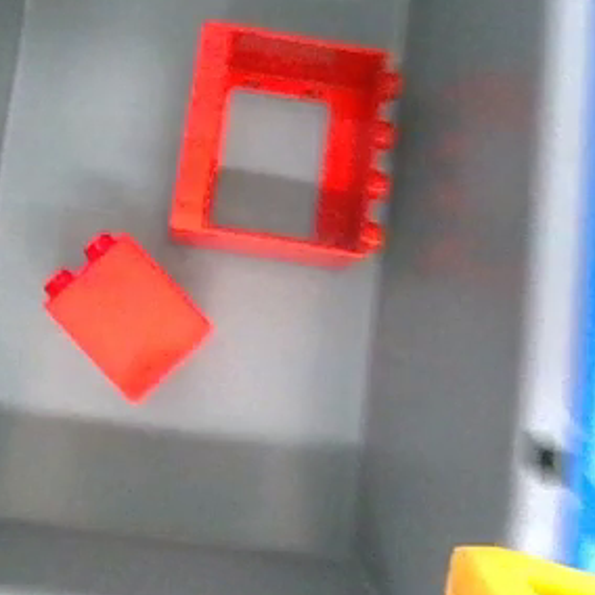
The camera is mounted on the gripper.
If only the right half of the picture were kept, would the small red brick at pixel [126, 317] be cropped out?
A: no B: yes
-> B
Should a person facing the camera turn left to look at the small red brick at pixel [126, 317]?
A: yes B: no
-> B
